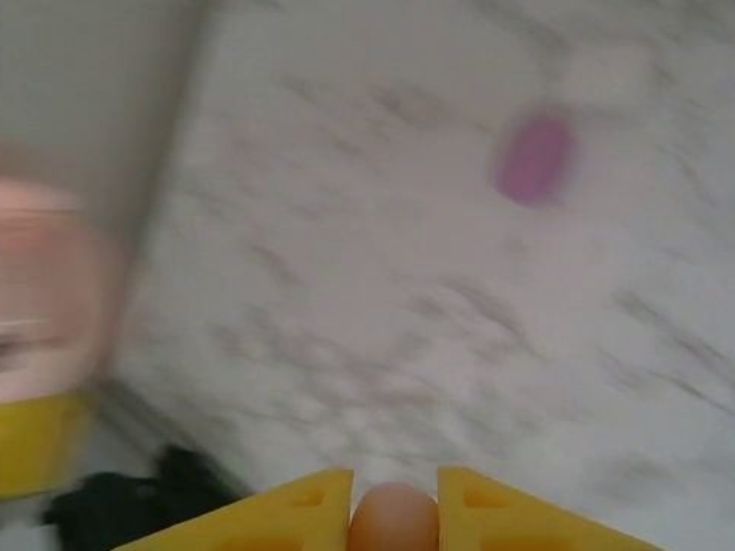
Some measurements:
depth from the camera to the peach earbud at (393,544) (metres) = 0.080
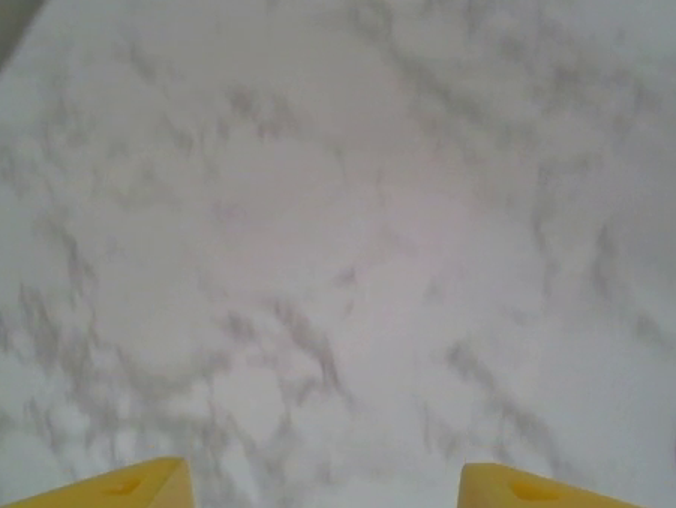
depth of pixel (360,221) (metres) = 0.388
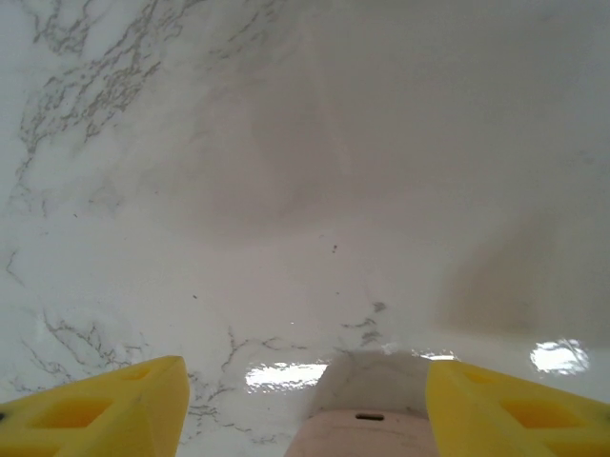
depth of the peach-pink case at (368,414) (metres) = 0.118
